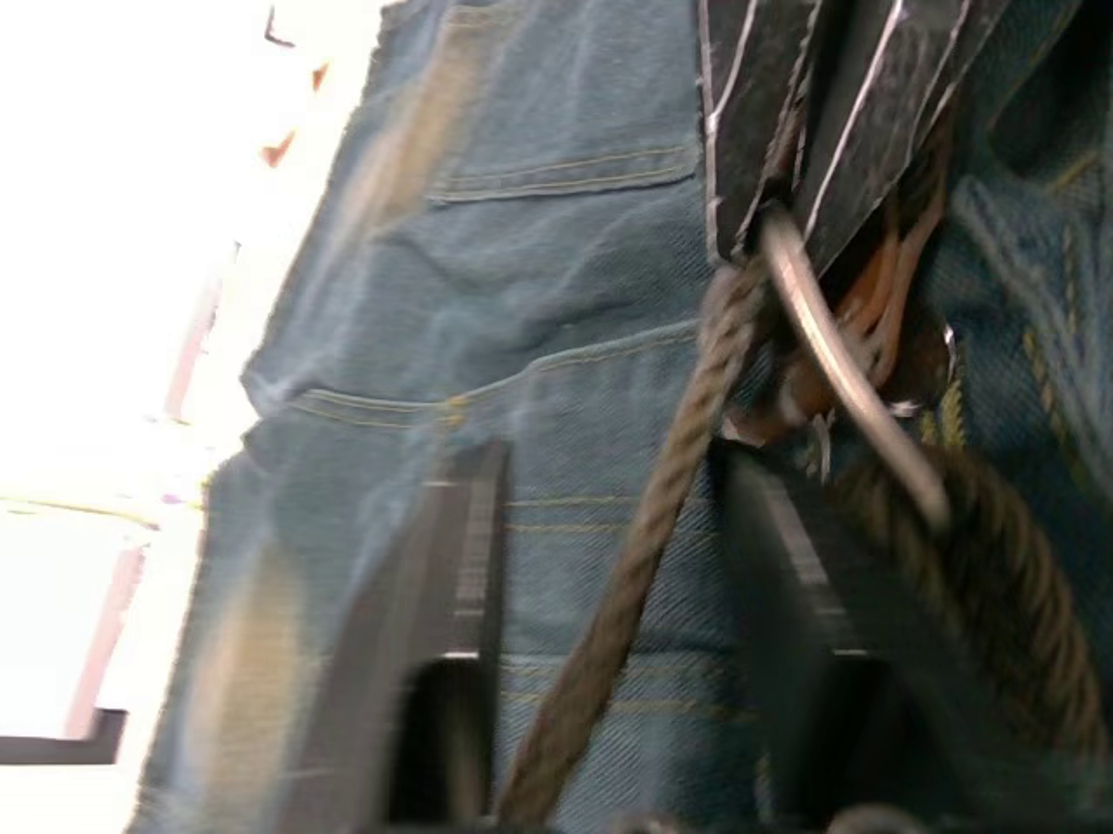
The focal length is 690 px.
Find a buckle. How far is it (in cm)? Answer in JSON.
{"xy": [837, 372], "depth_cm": 8.0}
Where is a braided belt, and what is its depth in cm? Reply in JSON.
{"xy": [626, 574], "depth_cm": 7.9}
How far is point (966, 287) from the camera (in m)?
0.094
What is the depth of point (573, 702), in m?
0.073
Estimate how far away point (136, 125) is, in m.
0.787
